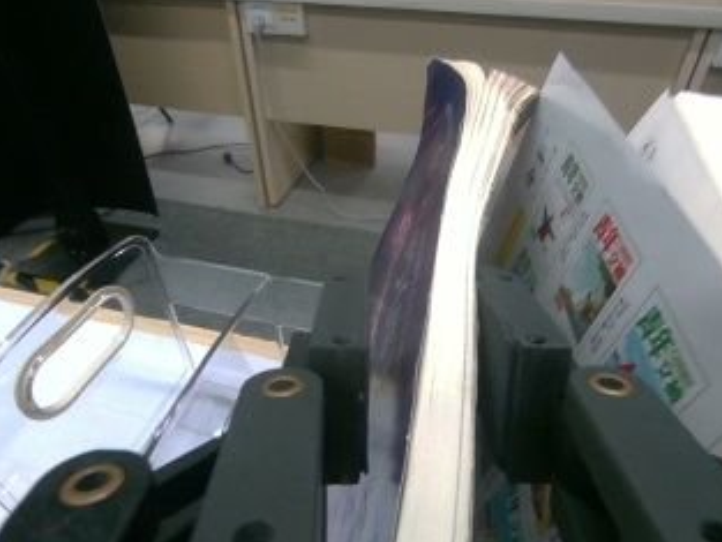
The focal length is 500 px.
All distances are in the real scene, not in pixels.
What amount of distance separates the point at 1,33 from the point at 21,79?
0.101 metres

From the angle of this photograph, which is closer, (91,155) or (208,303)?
(208,303)

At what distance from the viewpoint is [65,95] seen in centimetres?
127.0

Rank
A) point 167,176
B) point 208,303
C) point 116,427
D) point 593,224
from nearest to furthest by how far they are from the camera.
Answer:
1. point 593,224
2. point 208,303
3. point 116,427
4. point 167,176

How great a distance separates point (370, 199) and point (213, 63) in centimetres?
67.0

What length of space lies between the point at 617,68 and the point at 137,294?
4.248ft

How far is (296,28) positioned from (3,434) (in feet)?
4.394

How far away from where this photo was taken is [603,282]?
12.0 cm

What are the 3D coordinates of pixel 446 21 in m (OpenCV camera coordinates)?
(0.215, -0.624, 1.246)

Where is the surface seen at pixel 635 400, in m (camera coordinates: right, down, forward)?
(0.036, 0.017, 0.064)

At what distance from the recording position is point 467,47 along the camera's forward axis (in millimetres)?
1274

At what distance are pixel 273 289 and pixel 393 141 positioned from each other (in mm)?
1961

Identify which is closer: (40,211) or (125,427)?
(125,427)

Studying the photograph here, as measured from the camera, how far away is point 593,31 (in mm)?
1174

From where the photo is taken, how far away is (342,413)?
76 mm

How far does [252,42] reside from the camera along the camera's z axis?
1414 millimetres

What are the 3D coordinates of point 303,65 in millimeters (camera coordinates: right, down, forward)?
(-161, -581, 1420)

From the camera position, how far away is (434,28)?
1264mm

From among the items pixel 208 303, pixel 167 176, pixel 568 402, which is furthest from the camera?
pixel 167 176

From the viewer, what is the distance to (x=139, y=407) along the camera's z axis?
37.7 cm

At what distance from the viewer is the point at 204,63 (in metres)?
1.506

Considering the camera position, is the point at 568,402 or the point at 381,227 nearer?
the point at 568,402

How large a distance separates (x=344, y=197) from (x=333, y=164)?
25.6 cm
